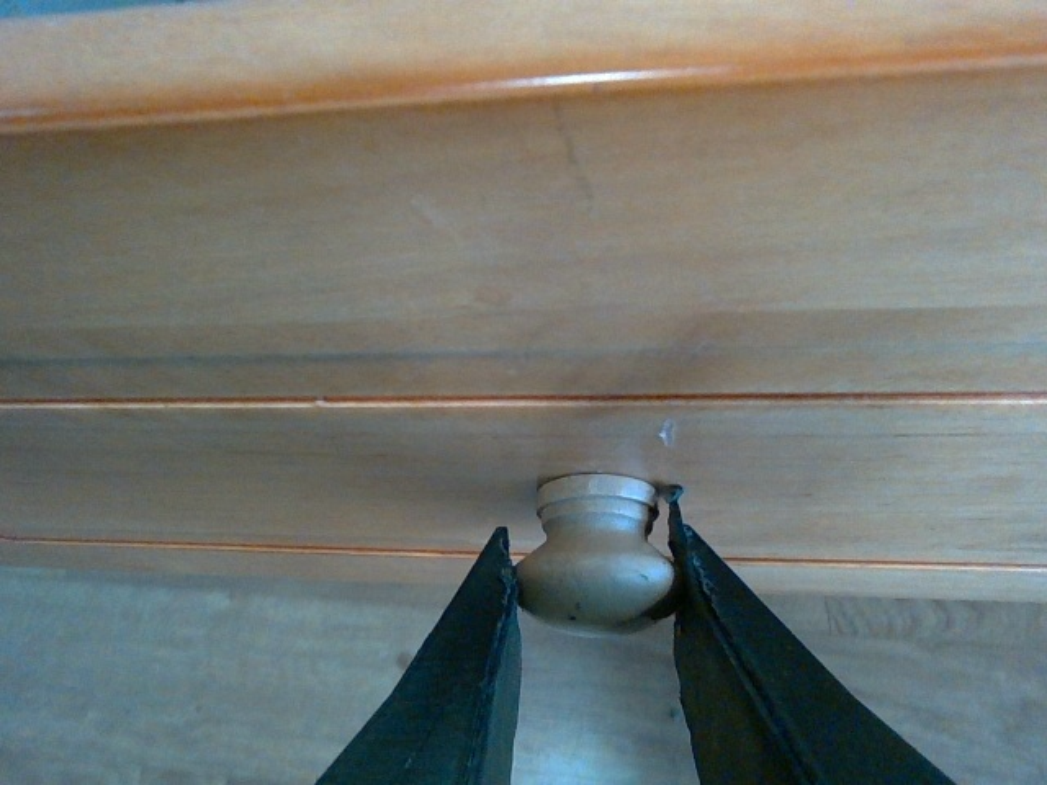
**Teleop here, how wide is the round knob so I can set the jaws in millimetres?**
18

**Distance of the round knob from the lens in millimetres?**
84

